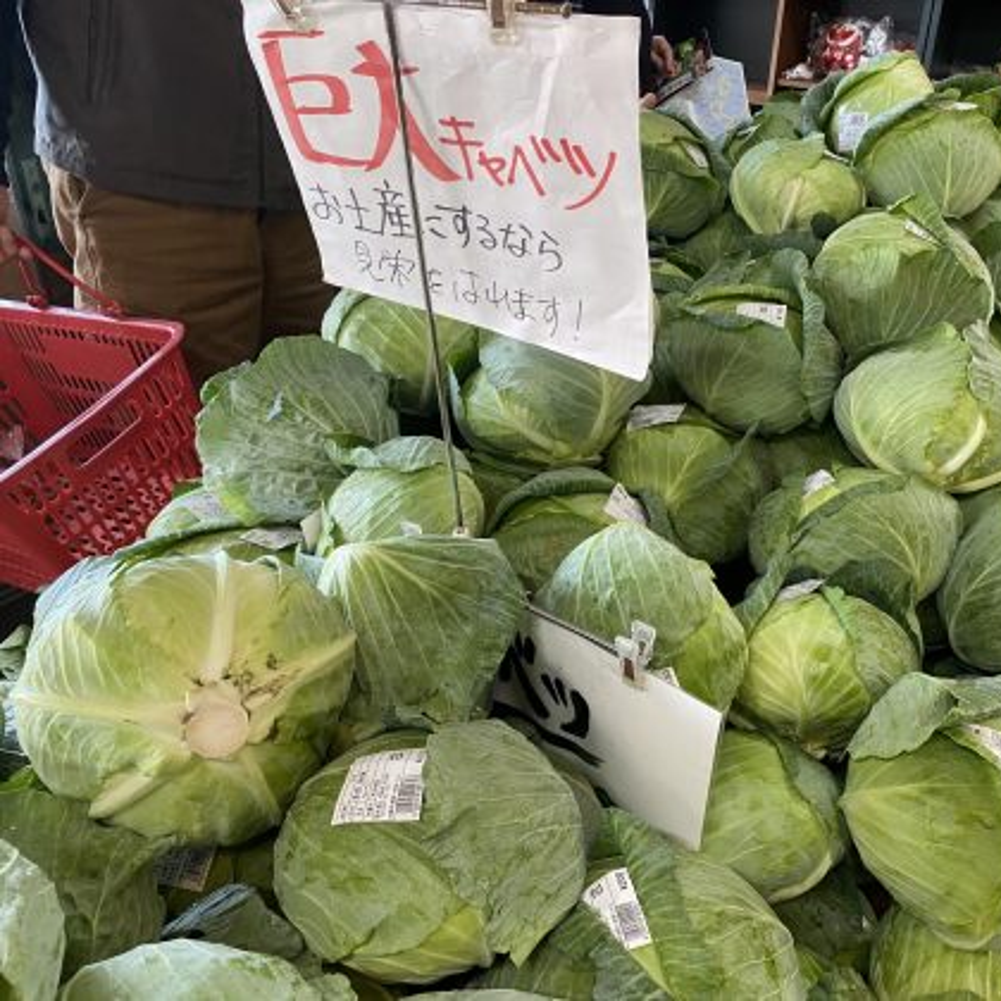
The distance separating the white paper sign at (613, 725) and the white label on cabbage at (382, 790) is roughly two hundred millimetres.
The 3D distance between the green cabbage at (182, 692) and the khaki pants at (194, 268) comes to one thousand one hundred forty-two millimetres.
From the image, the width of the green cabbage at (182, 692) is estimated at two hundred twenty-six millimetres.
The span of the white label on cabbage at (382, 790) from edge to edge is fifty-two millimetres.
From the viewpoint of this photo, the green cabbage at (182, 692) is eight hundred eighty-eight millimetres away.
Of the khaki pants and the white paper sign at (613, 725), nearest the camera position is the white paper sign.
